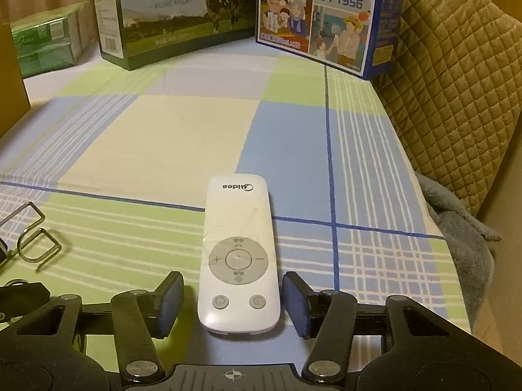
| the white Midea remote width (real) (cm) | 4.1 |
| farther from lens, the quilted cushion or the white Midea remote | quilted cushion |
